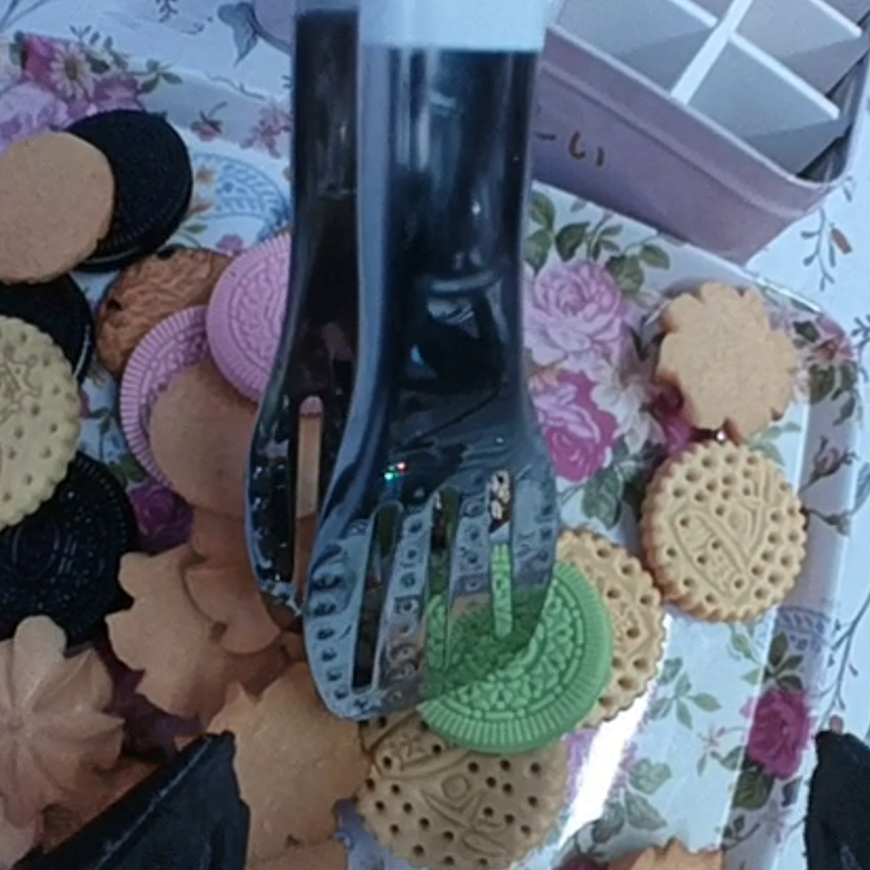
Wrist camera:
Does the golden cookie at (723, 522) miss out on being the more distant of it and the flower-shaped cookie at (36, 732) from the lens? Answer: no
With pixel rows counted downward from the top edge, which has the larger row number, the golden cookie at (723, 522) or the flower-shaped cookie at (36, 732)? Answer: the flower-shaped cookie
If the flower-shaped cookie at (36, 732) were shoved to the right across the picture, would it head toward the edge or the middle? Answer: the middle
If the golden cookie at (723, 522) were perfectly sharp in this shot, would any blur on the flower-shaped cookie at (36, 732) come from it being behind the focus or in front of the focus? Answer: in front of the focus
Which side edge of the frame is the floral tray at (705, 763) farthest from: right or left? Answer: left
